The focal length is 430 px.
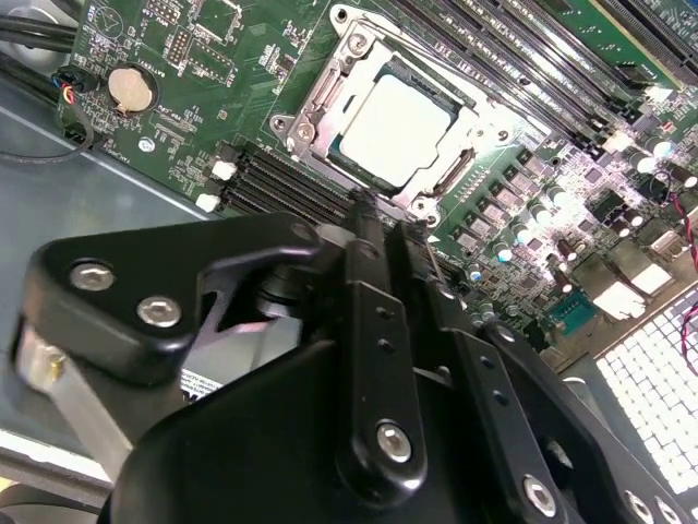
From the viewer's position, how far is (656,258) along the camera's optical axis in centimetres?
22.5

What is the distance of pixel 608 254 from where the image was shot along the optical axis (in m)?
0.242

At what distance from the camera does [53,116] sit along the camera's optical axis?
217 millimetres

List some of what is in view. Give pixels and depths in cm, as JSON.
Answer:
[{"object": "cpu cover", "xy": [316, 108], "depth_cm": 20.1}]

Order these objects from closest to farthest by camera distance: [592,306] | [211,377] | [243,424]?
[243,424] < [211,377] < [592,306]

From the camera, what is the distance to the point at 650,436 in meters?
0.197

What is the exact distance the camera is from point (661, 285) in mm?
221

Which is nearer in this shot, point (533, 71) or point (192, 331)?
point (192, 331)

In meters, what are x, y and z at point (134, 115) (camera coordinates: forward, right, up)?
(0.210, -0.104, 0.071)

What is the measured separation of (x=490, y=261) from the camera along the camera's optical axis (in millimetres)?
250

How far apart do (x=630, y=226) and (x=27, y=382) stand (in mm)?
267

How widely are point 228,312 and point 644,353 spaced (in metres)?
0.217

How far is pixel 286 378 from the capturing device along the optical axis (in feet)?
0.241

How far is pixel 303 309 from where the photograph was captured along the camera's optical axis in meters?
0.110

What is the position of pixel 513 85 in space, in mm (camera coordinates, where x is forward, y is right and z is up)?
(196, 76, 79)

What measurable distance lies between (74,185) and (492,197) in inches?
7.98

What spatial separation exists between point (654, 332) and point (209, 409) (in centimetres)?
23.6

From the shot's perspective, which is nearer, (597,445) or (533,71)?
(597,445)
